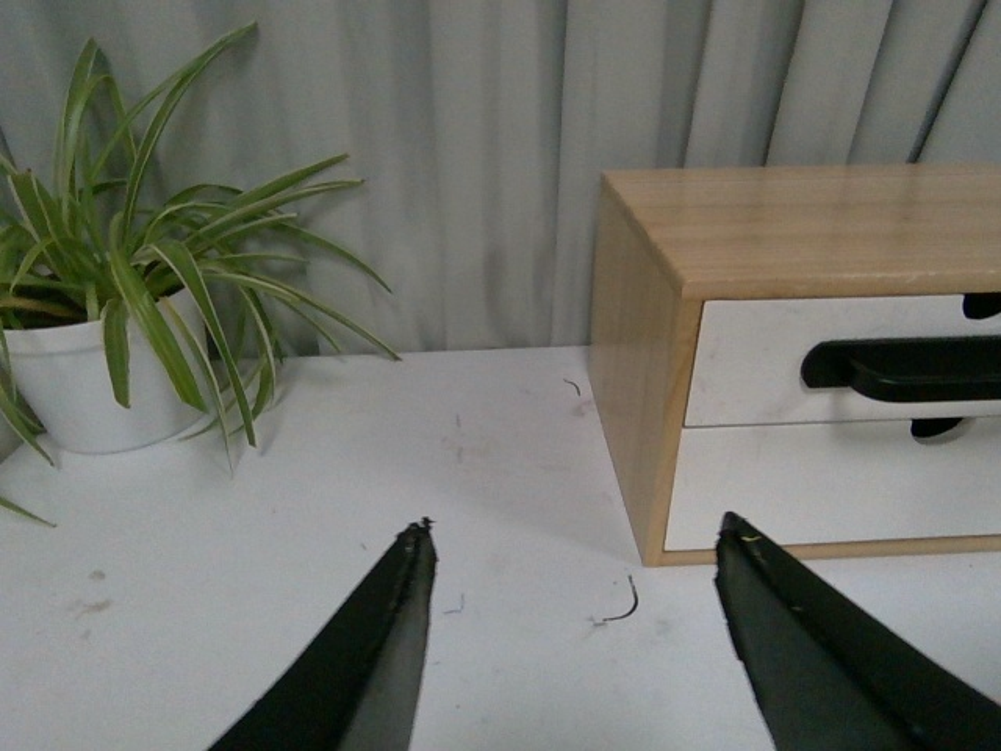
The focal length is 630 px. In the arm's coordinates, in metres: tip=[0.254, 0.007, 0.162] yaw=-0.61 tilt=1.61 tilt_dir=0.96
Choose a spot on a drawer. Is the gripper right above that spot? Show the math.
Drawer: at (751, 360)
Going straight down, the gripper lands: below the picture
Gap right in the picture ≈ 0.128 m
Gap up in the picture ≈ 0.220 m
Picture right, in the arm's axes = (cos(yaw), sin(yaw)) = (cos(-0.61), sin(-0.61)) = (0.820, -0.573)
Picture up, in the arm's axes = (-sin(yaw), cos(yaw)) = (0.573, 0.820)
Move = gap right · picture right + gap up · picture up = 0.128 · (0.820, -0.573) + 0.220 · (0.573, 0.820) = (0.231, 0.107) m
New position = tip + move = (0.254, 0.007) + (0.231, 0.107) = (0.485, 0.114) m
Distance to move = √(0.231² + 0.107²) = 0.255 m
Lined up (within 0.02 m)? 0.255 ≥ 0.02, so no
